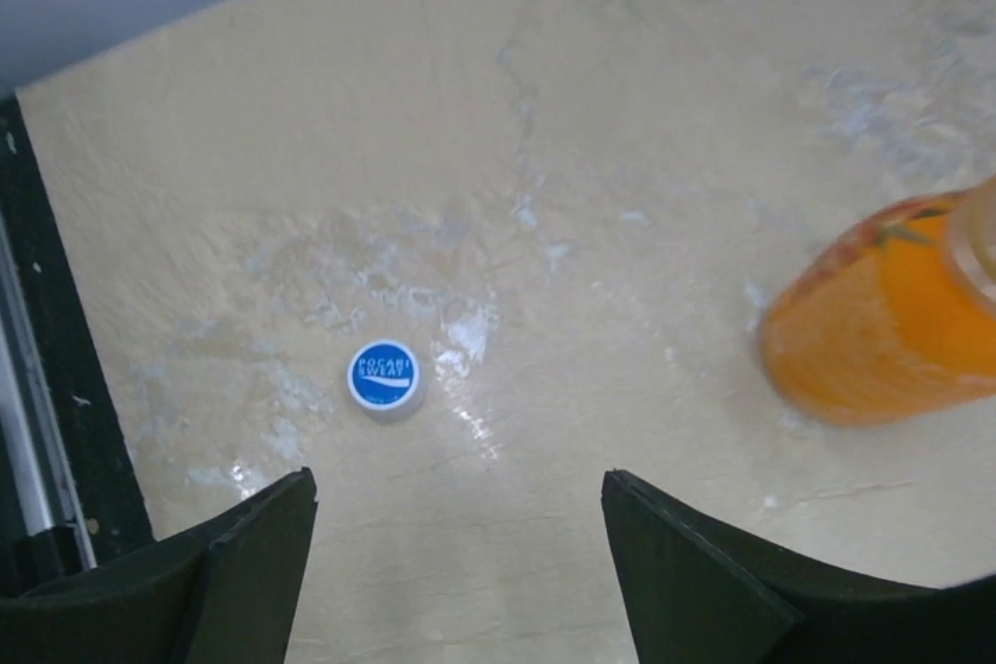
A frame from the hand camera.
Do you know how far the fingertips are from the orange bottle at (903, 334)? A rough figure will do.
5 inches
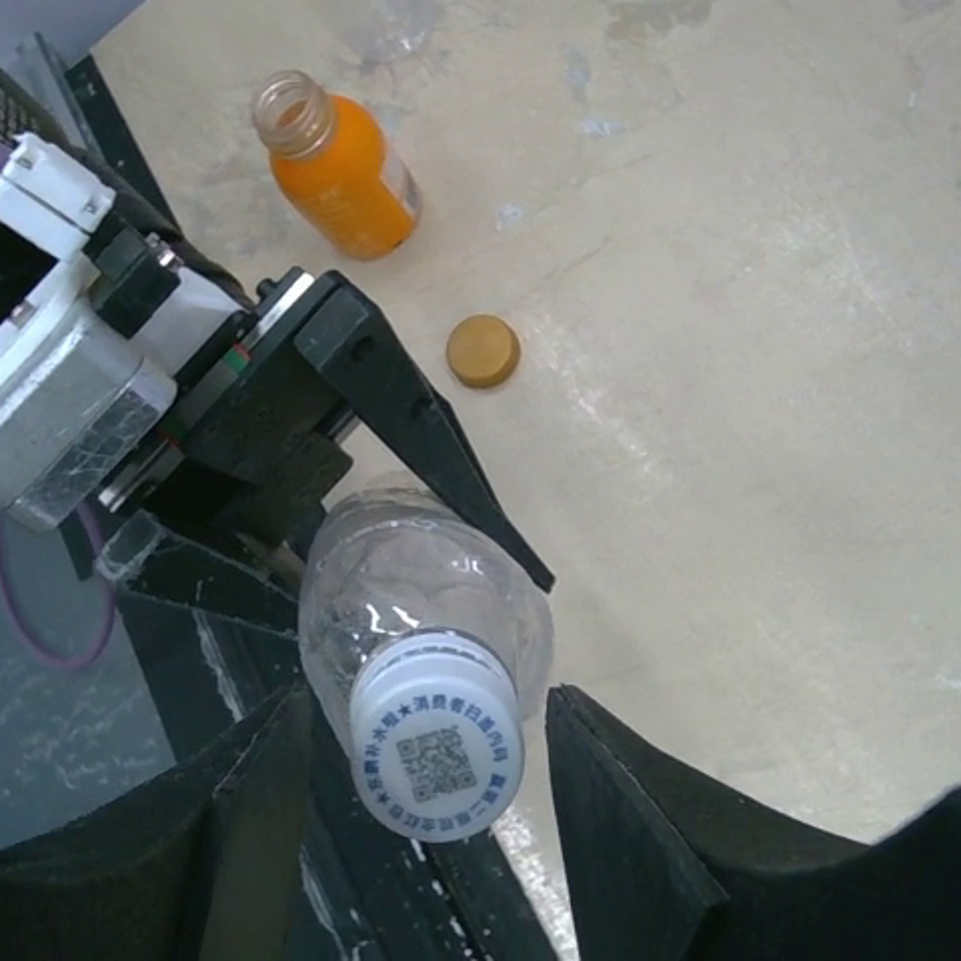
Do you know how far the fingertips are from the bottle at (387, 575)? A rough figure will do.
2 inches
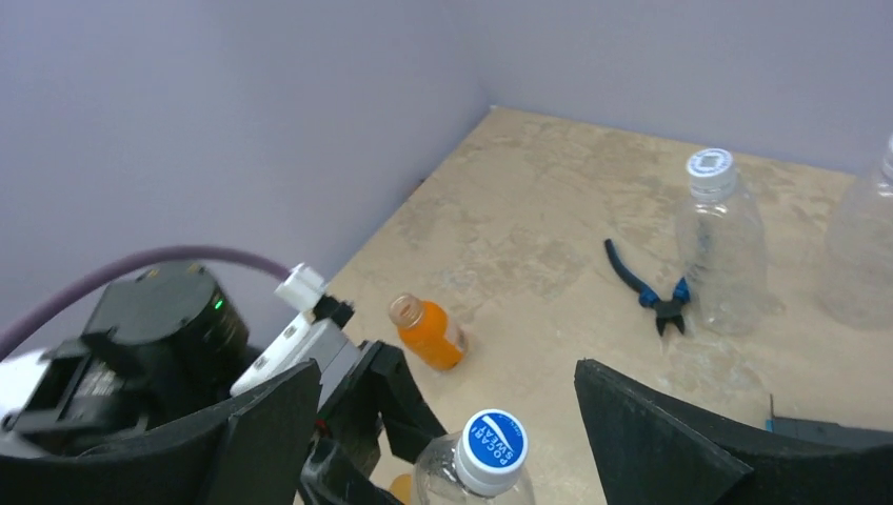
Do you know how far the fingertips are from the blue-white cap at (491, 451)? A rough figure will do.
3 inches
